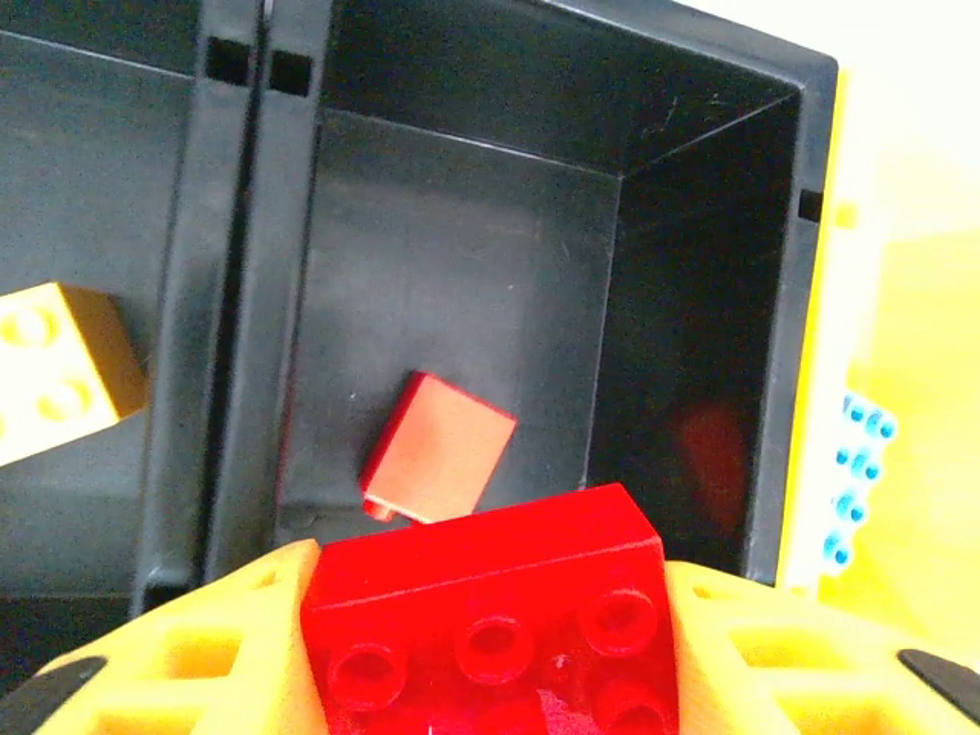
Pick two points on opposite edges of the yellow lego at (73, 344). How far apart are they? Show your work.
Physical size ≈ 3.4 cm
Opposite edges: (73, 288), (73, 440)
Apparent size = 440 - 288 = 152 px
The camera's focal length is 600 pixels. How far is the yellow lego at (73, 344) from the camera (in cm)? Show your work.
Depth = focal length × physical size / apparent size = 600 × 3.4 / 152 = 13.4 cm
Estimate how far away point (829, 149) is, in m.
0.136
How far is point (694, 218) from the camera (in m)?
0.164
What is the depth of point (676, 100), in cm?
14.5
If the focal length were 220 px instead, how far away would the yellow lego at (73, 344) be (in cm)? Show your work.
Depth = focal length × physical size / apparent size = 220 × 3.4 / 152 = 4.9 cm
